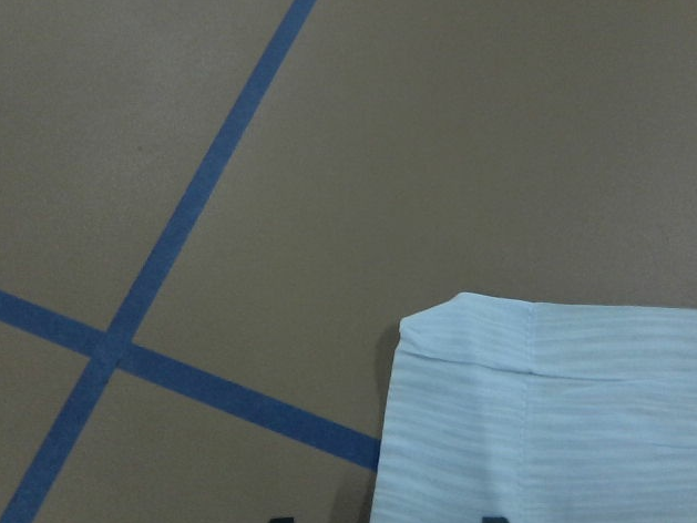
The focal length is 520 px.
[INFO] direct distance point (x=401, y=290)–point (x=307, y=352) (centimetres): 4.3
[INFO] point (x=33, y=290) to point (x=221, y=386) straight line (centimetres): 8.0
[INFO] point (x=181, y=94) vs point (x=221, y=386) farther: point (x=181, y=94)
